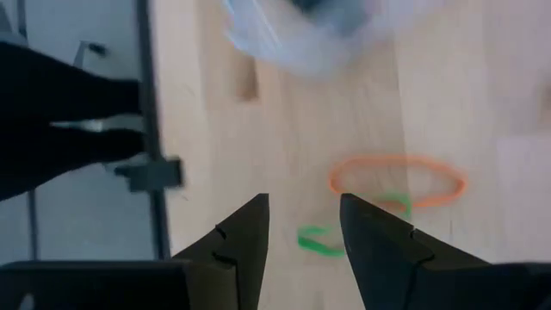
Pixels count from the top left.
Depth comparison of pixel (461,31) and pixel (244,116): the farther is pixel (244,116).
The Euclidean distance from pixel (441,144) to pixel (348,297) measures 10.6cm.
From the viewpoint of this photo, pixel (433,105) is 15.8cm away.
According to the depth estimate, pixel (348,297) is 17.0cm from the camera.
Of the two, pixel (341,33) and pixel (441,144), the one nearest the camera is pixel (441,144).
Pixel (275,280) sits 18.7cm from the camera.
